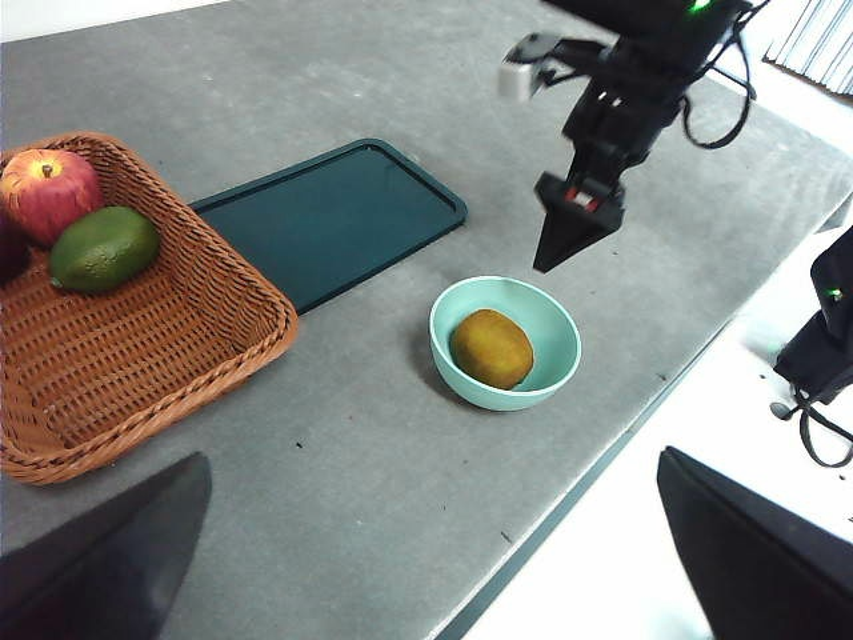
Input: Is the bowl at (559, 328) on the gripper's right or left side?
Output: right
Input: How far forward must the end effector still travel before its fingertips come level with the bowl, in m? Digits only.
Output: 0.359
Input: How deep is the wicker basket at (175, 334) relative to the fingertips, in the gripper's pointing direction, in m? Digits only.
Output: 0.323
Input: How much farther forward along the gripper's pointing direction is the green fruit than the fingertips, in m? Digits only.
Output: 0.329
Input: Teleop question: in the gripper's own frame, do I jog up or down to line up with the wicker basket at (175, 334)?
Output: down
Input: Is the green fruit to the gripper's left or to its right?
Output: left
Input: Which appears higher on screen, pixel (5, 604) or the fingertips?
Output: the fingertips
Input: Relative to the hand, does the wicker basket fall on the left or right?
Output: left
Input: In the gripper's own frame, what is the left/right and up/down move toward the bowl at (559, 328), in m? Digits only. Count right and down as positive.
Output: (0.099, 0.109)
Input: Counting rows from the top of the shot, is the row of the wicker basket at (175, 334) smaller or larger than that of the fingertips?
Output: smaller
